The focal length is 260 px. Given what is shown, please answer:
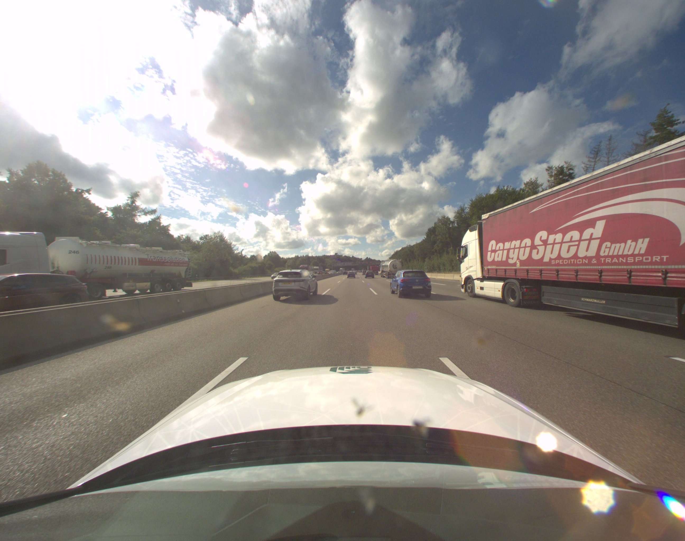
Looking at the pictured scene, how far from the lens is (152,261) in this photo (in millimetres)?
20921

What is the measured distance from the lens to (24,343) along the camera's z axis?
4.86m

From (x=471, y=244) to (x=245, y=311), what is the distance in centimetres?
1169

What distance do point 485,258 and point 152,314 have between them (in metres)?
13.5

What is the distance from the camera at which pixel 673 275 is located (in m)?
5.05

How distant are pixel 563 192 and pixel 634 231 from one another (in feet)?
7.80

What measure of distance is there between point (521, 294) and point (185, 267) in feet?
89.1

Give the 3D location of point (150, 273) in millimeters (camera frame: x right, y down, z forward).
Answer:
(-16119, 372, 20967)

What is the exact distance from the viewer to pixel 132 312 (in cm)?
739

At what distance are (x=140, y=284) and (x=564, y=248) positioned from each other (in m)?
25.4

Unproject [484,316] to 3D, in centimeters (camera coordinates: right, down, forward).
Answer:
(438, 149, 819)

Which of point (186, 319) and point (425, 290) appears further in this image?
point (425, 290)

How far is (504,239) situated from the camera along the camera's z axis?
1060cm

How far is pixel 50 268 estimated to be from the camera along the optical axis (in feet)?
45.4

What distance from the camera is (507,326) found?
674 centimetres

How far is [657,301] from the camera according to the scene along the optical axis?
5.38m

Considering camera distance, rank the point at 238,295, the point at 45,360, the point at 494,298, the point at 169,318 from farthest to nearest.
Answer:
the point at 238,295 > the point at 494,298 > the point at 169,318 > the point at 45,360

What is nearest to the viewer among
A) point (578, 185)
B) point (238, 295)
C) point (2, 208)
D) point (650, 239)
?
point (650, 239)

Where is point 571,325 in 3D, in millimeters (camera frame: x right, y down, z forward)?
(5881, 1461, 6729)

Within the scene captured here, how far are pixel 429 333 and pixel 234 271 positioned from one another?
7762cm

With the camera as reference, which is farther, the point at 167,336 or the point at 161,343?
the point at 167,336

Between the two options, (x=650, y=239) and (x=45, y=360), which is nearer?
(x=45, y=360)

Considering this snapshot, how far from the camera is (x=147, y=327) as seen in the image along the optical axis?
7.40 meters
